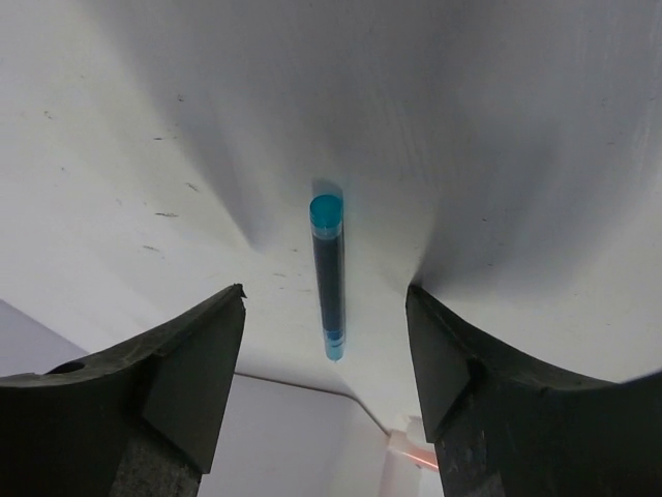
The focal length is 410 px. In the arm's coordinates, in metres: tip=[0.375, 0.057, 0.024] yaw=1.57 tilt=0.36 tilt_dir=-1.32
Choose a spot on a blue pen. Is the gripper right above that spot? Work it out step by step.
Blue pen: pixel (325, 206)
Where the gripper would land: (328, 288)
Gap right in the picture ≈ -0.002 m
Gap up in the picture ≈ 0.042 m
Picture right, in the arm's axes = (cos(yaw), sin(yaw)) = (cos(1.57), sin(1.57)) = (0.001, 1.000)
Picture up, in the arm's axes = (-sin(yaw), cos(yaw)) = (-1.000, 0.001)
Move = gap right × picture right + gap up × picture up = -0.002 × (0.001, 1.000) + 0.042 × (-1.000, 0.001) = (-0.042, -0.002) m
Goal = tip + move = (0.375, 0.057) + (-0.042, -0.002) = (0.333, 0.055) m
Length of the move = √((-0.042)² + (-0.002)²) = 0.042 m
Lined up (within 0.02 m)? 0.042 ≥ 0.02, so no
